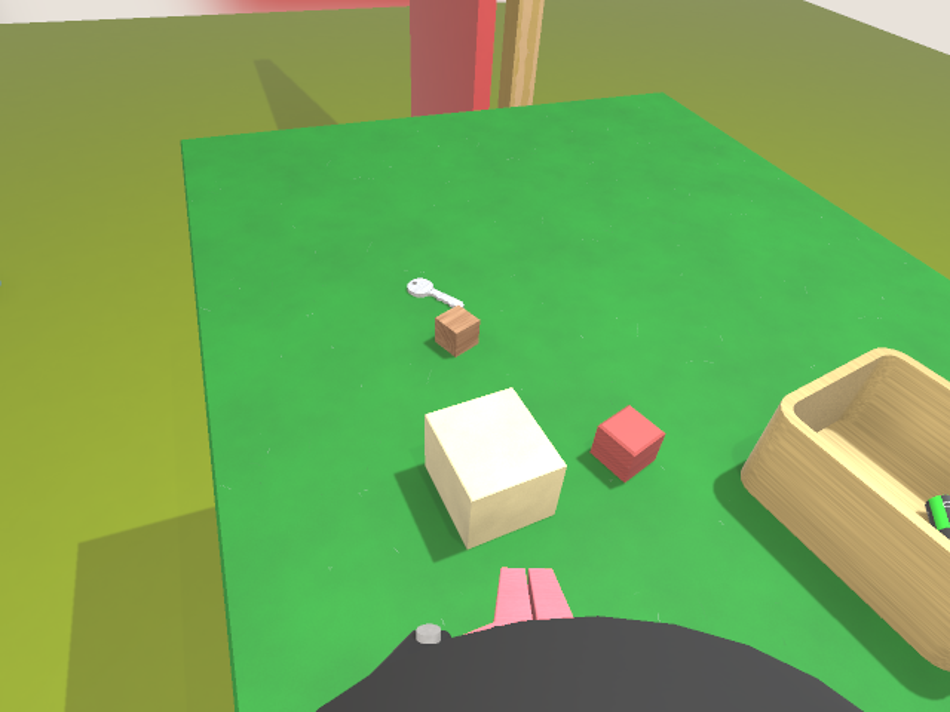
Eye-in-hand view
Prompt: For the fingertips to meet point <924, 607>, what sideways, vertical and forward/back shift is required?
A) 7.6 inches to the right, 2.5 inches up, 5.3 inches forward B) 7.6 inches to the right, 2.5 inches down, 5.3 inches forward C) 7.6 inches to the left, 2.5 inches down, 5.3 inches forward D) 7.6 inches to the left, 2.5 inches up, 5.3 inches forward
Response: B

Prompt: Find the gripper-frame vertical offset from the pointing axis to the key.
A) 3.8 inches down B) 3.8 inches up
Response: B

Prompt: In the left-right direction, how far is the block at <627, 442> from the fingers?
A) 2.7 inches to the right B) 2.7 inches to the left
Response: A

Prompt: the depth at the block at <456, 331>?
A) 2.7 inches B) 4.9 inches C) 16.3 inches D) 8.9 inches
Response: C

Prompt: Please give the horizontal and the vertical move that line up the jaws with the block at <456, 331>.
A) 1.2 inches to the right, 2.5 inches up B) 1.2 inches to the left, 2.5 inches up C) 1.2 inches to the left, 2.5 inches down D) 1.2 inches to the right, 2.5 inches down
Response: B

